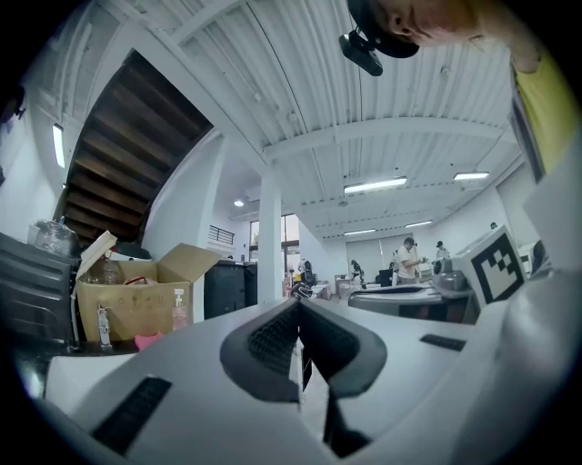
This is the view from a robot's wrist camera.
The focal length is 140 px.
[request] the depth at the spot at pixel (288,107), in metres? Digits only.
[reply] 1.24
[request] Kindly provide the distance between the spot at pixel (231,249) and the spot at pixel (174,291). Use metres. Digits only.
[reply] 7.65
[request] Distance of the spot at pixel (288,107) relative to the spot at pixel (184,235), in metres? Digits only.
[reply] 1.72
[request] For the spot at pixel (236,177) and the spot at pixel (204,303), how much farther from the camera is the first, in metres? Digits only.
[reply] 4.08
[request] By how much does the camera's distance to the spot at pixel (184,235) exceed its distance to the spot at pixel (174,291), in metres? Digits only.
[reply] 0.58
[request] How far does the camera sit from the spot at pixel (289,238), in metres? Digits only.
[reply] 6.56
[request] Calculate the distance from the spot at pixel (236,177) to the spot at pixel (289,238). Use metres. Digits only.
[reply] 3.59
